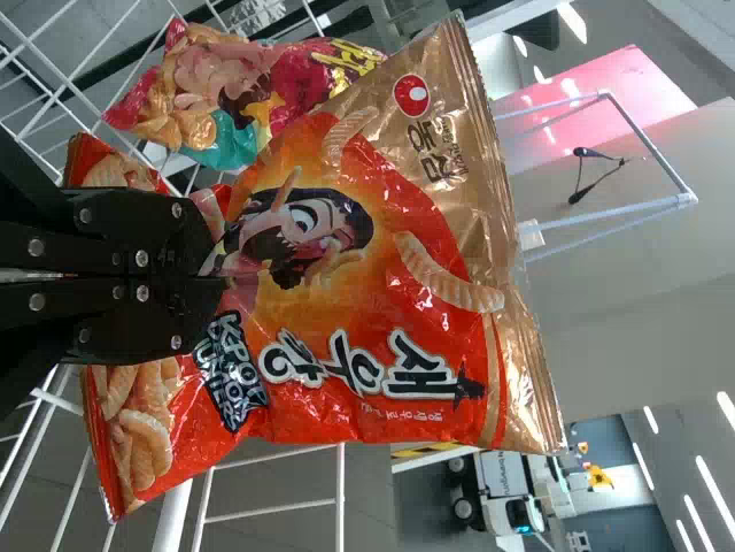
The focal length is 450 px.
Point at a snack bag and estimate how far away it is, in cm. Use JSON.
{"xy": [223, 92], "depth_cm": 30.8}
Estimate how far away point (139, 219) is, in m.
0.127
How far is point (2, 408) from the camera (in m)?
0.095
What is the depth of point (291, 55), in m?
0.298
